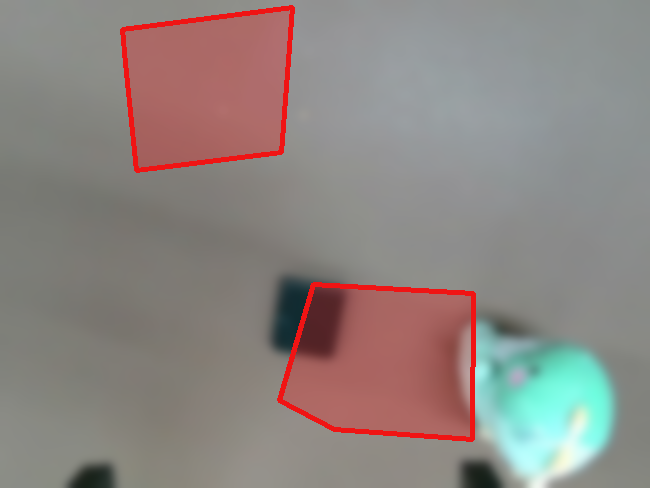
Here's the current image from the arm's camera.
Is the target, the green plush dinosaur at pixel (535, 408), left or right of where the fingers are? right
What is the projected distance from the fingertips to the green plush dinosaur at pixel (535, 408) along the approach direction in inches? approx. 12.5 in
